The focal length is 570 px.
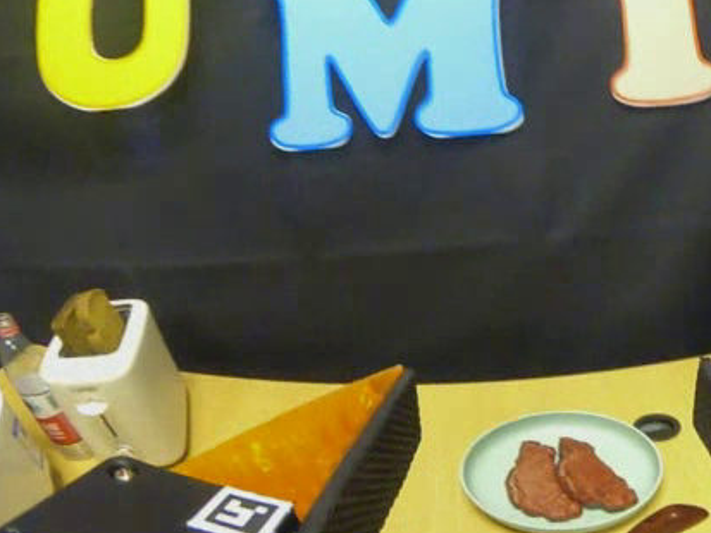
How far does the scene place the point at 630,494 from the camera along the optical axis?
446 millimetres

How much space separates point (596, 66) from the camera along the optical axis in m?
0.65

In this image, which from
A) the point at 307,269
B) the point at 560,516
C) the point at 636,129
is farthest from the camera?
the point at 307,269

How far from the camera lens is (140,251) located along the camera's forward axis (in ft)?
2.81

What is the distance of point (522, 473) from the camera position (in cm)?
51.8

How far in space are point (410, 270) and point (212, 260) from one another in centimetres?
30.5

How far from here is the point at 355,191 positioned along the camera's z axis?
771 mm

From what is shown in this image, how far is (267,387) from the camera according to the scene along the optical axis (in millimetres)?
779

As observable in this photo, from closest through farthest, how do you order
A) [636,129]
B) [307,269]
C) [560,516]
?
[560,516] → [636,129] → [307,269]

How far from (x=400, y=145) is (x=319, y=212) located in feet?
0.52

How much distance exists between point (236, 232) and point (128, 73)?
1.028 feet

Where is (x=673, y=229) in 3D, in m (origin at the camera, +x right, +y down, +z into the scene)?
(0.450, -0.047, 0.695)

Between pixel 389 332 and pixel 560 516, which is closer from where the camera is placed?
pixel 560 516

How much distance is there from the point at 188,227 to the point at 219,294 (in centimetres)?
12.4

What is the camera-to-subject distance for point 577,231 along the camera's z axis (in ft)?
2.41

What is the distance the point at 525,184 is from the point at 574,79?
0.593 ft

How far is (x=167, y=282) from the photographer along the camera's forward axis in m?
0.87

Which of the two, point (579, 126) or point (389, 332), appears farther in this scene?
point (389, 332)

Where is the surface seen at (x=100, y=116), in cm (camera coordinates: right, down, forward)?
(-42.1, -22.7, 78.5)

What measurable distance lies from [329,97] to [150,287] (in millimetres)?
460

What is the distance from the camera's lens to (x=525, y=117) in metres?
0.70

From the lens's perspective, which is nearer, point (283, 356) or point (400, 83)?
point (400, 83)

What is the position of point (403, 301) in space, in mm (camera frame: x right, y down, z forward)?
(69, 59, 819)
